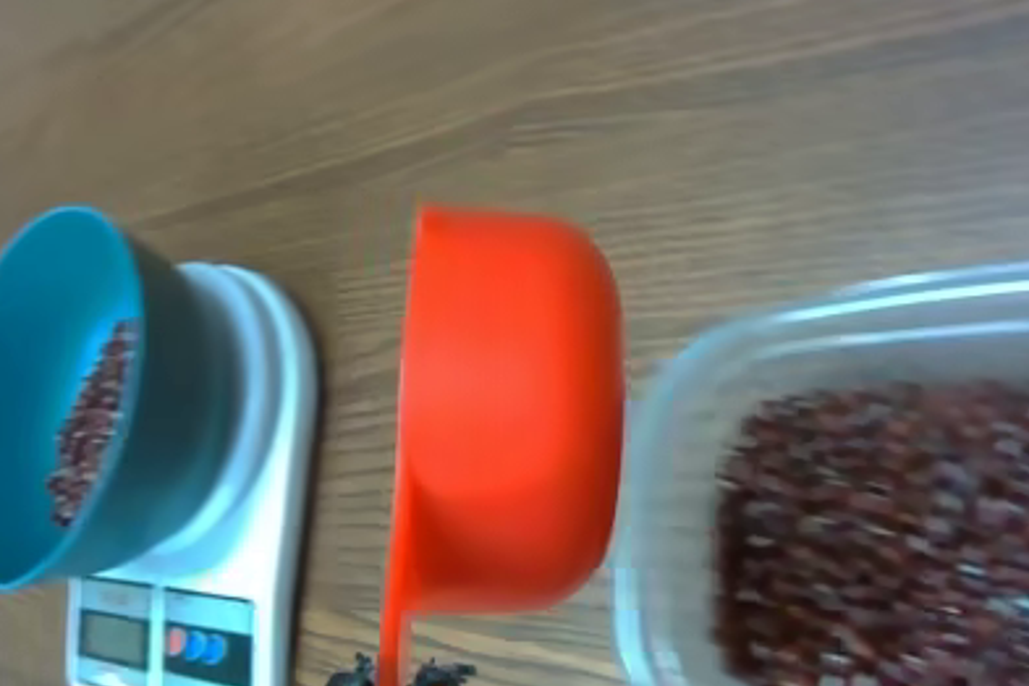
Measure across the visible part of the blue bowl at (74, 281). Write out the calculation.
Actual size ≈ 16.0 cm
Edges: (81, 208), (81, 574)
Size in pixels = 574 - 208 = 366 px
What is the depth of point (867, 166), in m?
0.27
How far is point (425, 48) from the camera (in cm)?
40.9
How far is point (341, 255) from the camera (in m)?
0.41
